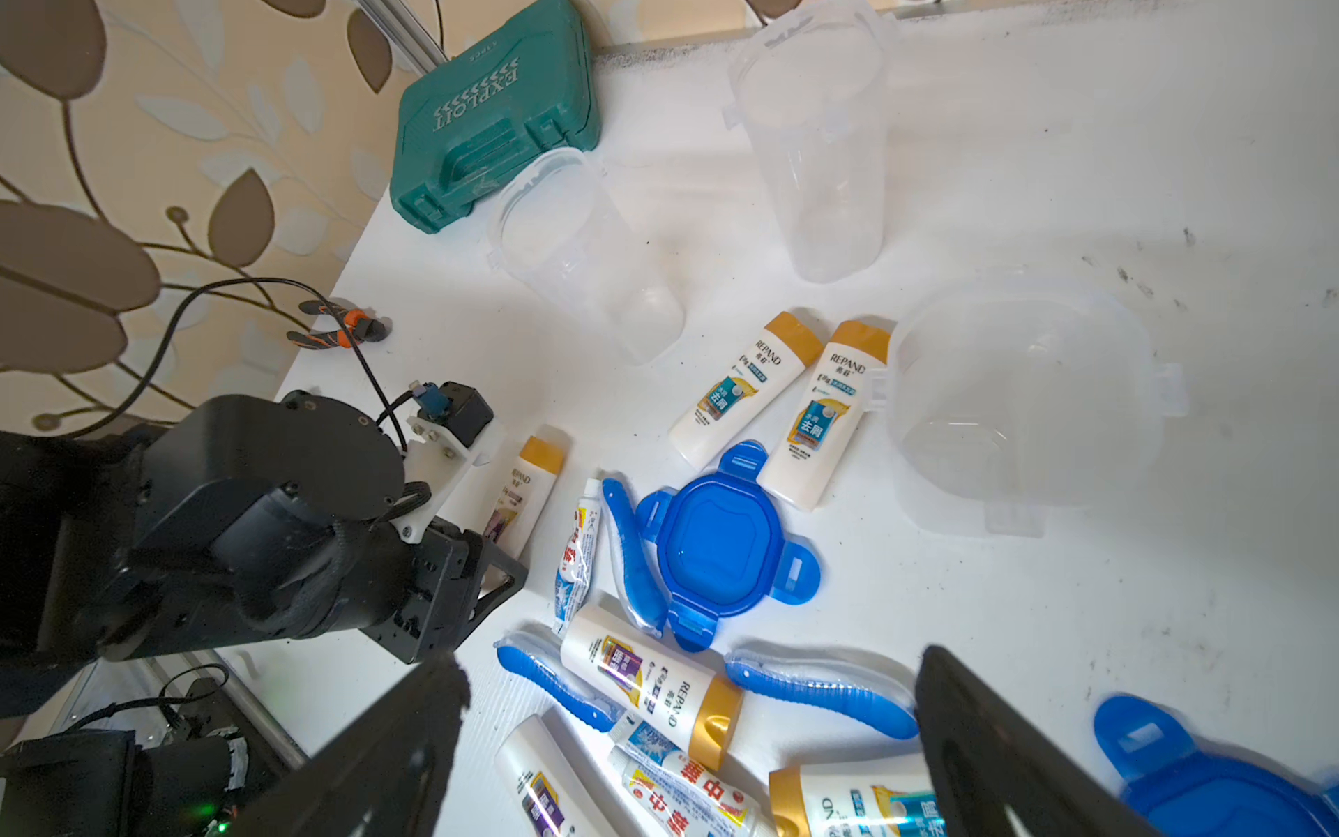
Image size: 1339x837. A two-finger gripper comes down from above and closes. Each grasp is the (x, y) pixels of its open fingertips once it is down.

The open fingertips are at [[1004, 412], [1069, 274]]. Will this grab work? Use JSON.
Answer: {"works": true}

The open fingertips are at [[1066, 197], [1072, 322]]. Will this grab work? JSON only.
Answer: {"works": false, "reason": "finger_hits_object"}

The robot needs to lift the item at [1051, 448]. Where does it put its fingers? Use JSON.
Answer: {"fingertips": [[872, 483], [925, 294]]}

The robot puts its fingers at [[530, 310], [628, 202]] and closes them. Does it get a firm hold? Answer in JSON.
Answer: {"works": true}

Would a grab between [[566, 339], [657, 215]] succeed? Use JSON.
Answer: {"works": false, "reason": "slips"}

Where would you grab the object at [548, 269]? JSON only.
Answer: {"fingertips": [[527, 302], [611, 183]]}

